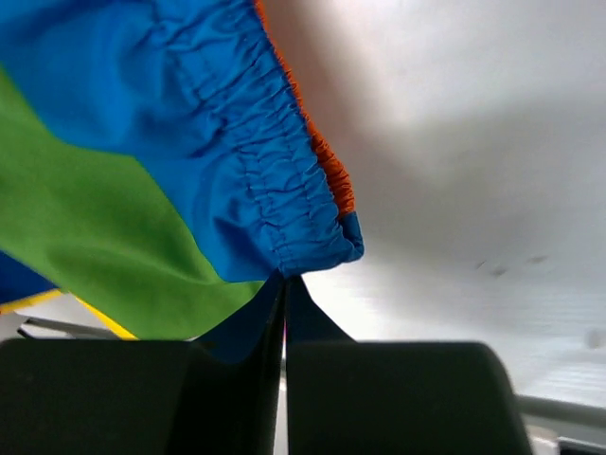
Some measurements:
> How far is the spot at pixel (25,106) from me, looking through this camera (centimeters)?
17.3 centimeters
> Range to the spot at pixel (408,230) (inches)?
6.1 inches
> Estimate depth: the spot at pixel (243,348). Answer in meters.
0.072 meters
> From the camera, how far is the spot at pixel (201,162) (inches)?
6.0 inches
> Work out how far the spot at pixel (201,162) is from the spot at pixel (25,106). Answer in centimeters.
9.6 centimeters
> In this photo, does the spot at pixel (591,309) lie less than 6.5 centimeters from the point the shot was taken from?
no
